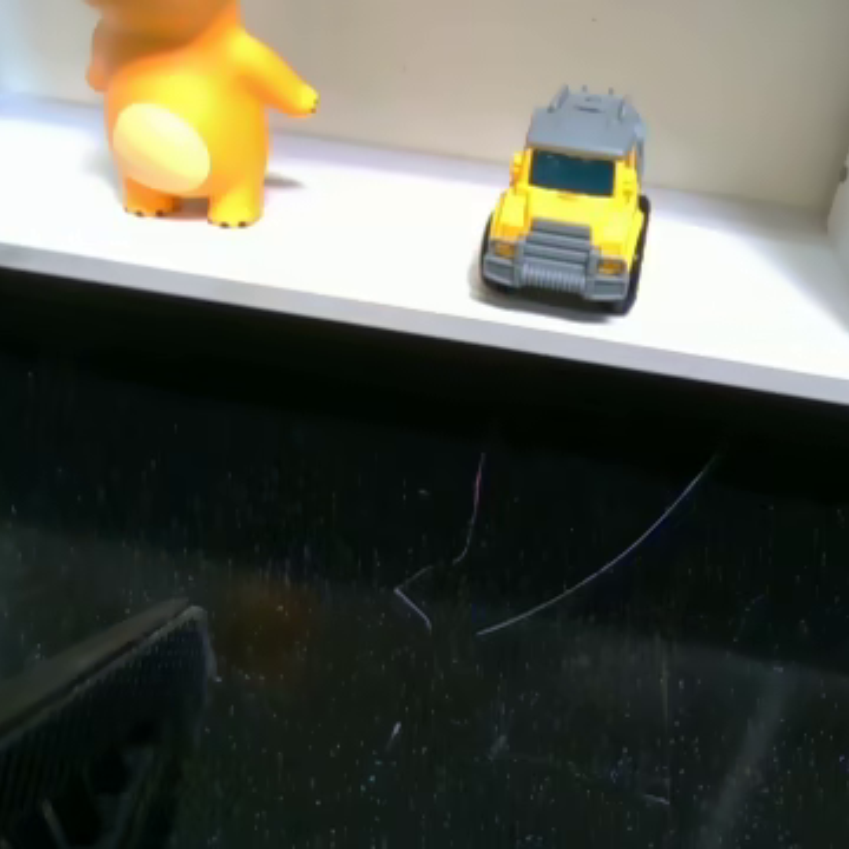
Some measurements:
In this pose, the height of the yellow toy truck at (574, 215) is seven centimetres.
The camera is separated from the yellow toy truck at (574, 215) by twenty-eight centimetres.
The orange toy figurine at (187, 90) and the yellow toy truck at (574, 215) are seventeen centimetres apart.
